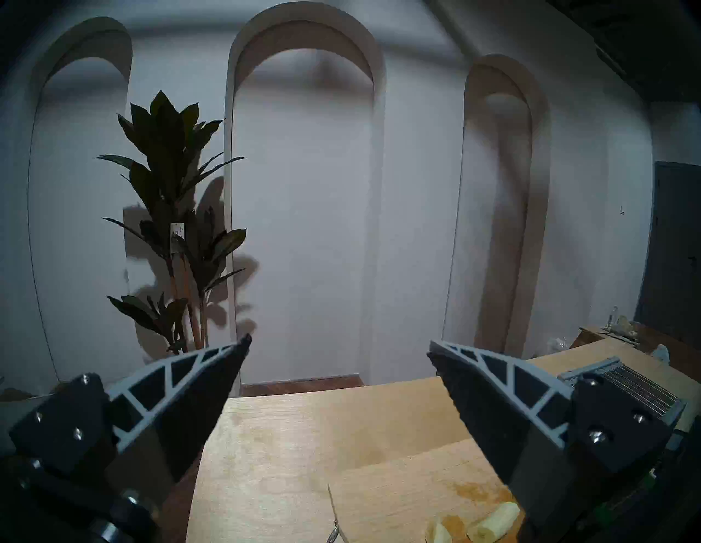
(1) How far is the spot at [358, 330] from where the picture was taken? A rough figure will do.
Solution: roughly 1.79 m
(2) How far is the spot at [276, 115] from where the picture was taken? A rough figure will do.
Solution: roughly 1.40 m
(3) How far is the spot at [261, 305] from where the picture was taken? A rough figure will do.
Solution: roughly 1.60 m
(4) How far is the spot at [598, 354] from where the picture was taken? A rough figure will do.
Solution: roughly 0.64 m
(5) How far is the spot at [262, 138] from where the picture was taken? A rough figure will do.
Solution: roughly 1.41 m
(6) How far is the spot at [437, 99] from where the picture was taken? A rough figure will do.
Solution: roughly 1.40 m
